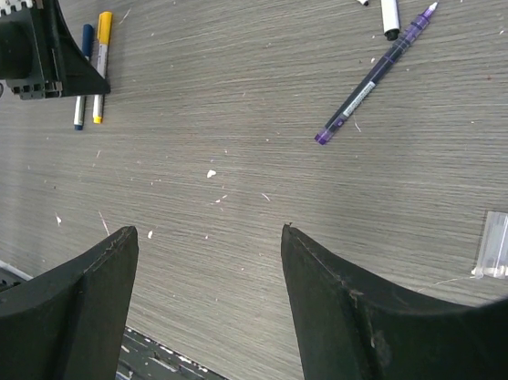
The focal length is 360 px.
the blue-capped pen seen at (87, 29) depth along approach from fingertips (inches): 15.1
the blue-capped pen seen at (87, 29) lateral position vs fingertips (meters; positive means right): -0.163
